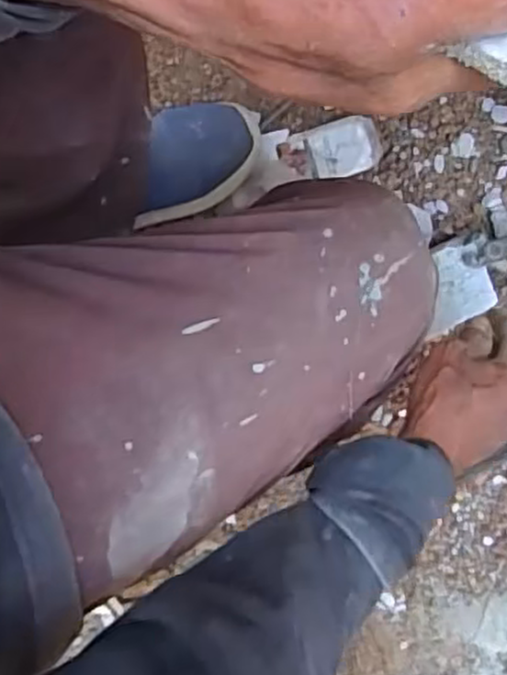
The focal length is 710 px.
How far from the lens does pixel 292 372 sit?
0.454 metres

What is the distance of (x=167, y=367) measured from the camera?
1.440 feet

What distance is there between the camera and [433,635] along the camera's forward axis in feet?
2.354

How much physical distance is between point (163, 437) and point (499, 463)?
0.404 metres

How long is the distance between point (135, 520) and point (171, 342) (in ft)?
0.335

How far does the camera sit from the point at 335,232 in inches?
18.37

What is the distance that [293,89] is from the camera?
0.235 meters

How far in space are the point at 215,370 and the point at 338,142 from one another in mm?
385

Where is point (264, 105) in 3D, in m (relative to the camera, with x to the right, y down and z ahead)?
(0.011, -0.256, 0.757)

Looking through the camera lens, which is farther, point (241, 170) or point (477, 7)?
point (241, 170)

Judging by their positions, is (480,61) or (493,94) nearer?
(480,61)

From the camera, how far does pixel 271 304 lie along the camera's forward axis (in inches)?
17.76

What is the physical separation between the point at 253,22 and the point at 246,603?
1.001 feet

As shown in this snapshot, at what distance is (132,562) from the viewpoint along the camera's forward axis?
18.45 inches

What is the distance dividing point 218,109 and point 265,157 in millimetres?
70

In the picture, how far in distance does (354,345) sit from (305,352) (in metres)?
0.034

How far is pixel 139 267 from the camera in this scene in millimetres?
458

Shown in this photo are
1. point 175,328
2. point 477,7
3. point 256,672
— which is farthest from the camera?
point 175,328

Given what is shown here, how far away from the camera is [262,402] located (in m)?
0.453

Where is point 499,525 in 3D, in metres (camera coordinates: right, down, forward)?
(0.242, 0.179, 0.707)

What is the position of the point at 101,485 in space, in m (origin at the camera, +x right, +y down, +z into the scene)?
(-0.080, 0.077, 0.442)

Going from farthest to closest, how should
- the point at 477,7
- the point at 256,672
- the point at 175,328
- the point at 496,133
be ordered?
the point at 496,133, the point at 175,328, the point at 256,672, the point at 477,7

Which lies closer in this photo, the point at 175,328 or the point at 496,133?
the point at 175,328
